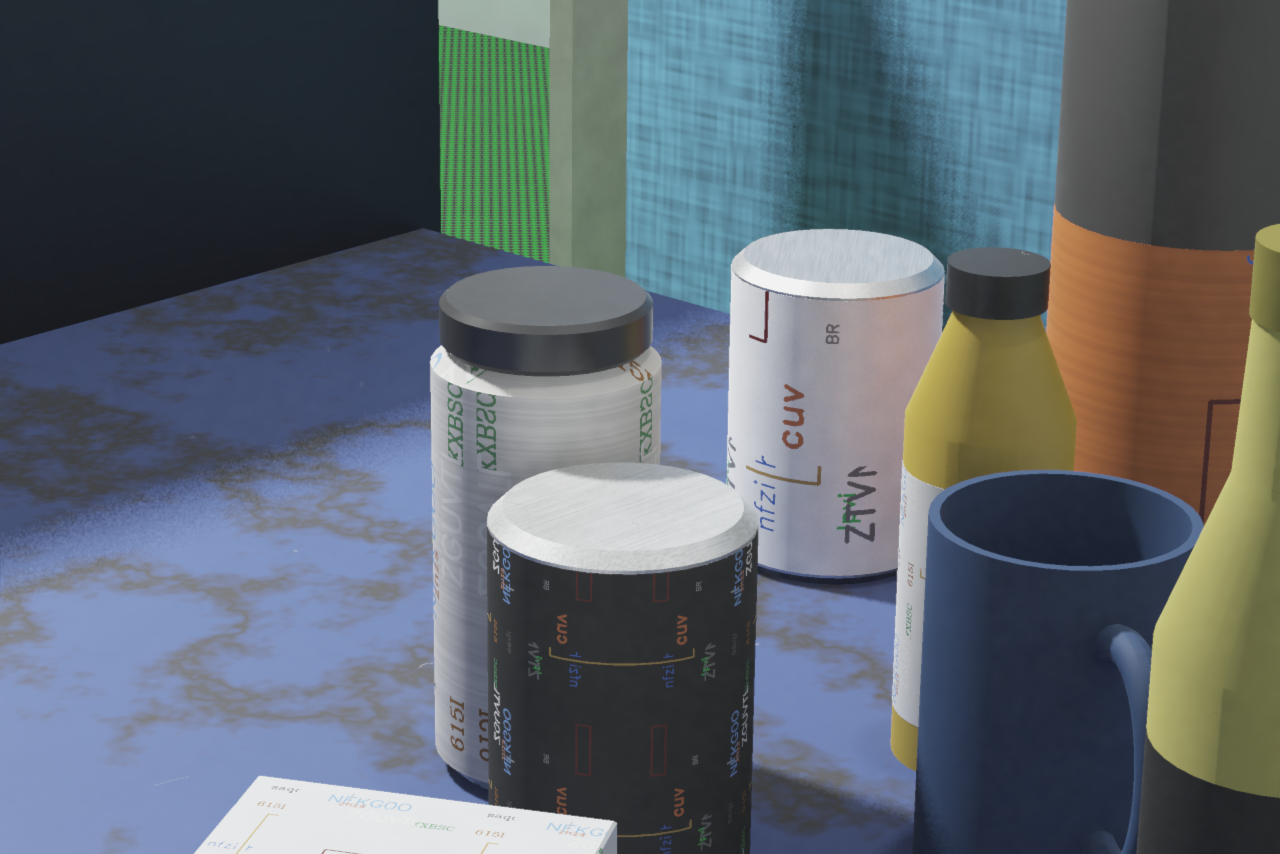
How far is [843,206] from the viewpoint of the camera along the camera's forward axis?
1502 millimetres

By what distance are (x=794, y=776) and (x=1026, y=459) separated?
12.3 cm

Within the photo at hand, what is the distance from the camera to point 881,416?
1.03m

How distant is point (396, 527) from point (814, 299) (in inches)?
7.39

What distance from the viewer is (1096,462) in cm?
93.1

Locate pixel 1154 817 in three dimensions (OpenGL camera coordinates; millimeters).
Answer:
(115, -87, -670)

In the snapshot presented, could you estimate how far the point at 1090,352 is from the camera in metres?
0.92

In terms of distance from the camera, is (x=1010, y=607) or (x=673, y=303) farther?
(x=673, y=303)

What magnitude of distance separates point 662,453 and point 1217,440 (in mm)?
306

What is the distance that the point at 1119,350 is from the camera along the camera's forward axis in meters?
0.92

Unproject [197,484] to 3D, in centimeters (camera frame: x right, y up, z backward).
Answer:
(-16.7, -2.2, -113.4)

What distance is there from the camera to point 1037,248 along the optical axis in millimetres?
1427

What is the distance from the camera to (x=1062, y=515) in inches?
33.60

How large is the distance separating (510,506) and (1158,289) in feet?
0.72

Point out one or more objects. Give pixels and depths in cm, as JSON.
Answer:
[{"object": "mug", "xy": [1041, 660], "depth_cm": 79.2}]

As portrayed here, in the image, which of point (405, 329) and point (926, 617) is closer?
point (926, 617)

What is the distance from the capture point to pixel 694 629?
795mm

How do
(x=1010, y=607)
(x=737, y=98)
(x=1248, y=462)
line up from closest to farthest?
1. (x=1248, y=462)
2. (x=1010, y=607)
3. (x=737, y=98)
